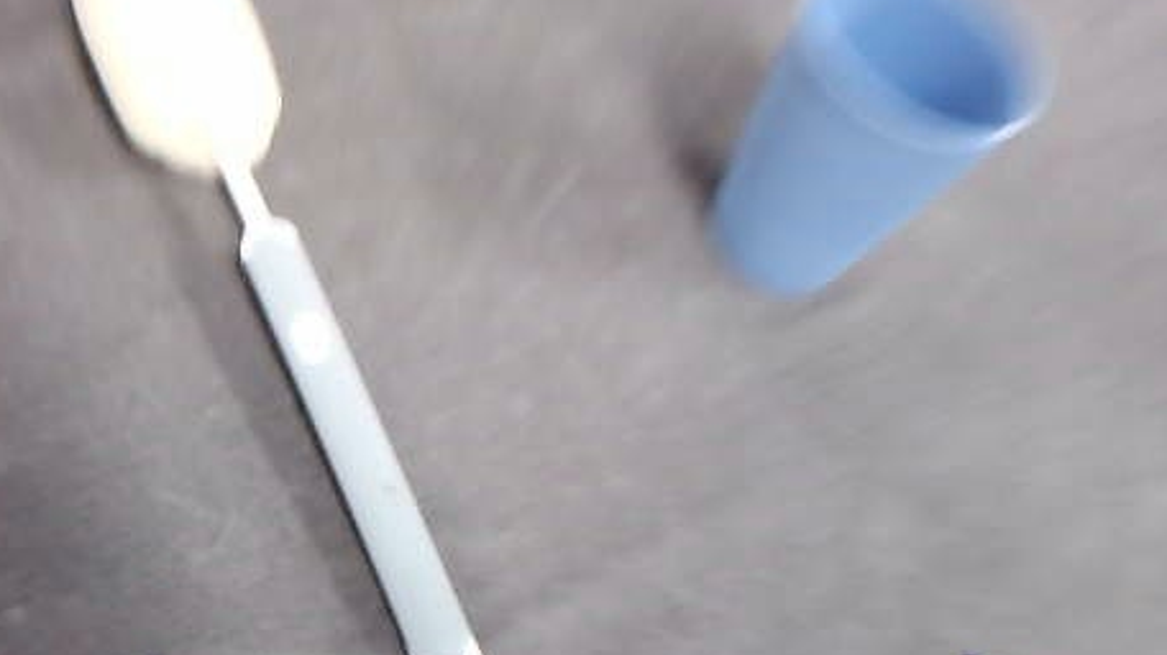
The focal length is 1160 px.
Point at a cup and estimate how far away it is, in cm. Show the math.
Pixel: (907, 70)
Endpoints: (790, 36), (923, 203)
Size in pixels = √((923 - 790)² + (203 - 36)²) = 213 px
Actual size ≈ 7.1 cm
Distance = focal length · actual size / size in pixels = 1160 · 7.1 / 213 = 38.7 cm
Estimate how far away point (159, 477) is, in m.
0.349
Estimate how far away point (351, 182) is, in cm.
41.8
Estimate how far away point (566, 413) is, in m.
0.398
